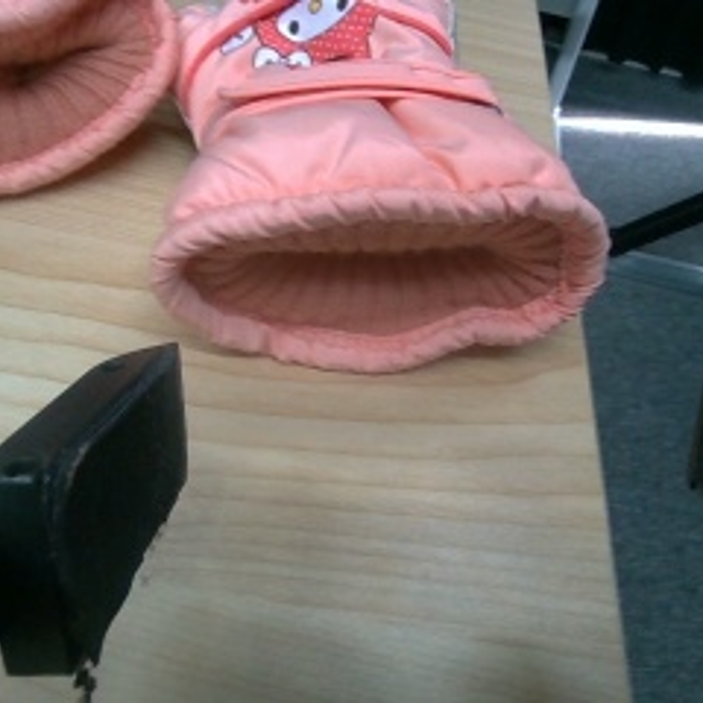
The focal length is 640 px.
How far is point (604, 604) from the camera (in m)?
0.124
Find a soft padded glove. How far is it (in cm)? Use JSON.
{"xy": [385, 238], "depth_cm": 13.0}
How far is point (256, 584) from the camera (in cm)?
11.7
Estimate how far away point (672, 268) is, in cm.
124.9
